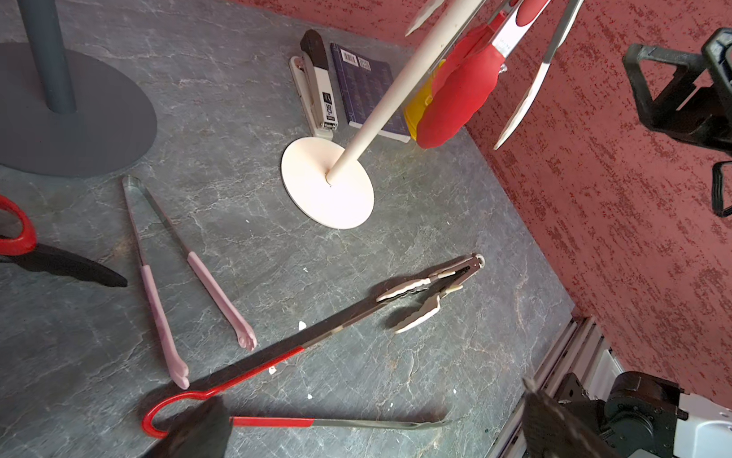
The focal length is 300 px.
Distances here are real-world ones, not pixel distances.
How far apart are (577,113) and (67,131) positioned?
2.643ft

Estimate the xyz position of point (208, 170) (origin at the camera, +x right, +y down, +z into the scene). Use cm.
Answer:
(-17.1, -6.0, 33.9)

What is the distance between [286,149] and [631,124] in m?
0.643

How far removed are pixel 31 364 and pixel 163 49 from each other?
1.103 ft

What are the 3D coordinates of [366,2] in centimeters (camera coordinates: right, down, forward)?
(0.2, -41.6, 60.7)

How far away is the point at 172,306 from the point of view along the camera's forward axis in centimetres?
26.3

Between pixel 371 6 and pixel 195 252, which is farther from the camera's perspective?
pixel 371 6

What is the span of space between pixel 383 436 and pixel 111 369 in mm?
245

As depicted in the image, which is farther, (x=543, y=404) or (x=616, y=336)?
(x=616, y=336)

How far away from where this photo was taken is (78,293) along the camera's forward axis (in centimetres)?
23.6

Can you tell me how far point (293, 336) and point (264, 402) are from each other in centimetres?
5.9

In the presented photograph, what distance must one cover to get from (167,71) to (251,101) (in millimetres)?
94

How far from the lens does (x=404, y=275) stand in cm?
42.4

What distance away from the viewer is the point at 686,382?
575 millimetres

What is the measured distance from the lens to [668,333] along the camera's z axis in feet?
1.907

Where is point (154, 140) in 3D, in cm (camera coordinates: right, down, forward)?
(-21.8, -8.5, 32.3)

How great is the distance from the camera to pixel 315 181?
409mm

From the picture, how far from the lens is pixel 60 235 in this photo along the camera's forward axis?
24.7 cm

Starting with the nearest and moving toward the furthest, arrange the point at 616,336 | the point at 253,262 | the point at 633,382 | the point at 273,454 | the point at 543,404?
the point at 543,404 → the point at 273,454 → the point at 253,262 → the point at 633,382 → the point at 616,336

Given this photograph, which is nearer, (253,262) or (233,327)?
(233,327)

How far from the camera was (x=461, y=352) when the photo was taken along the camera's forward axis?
0.418 metres

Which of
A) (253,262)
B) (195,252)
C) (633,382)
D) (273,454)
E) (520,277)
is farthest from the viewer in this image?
(520,277)

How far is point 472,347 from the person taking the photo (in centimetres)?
43.2
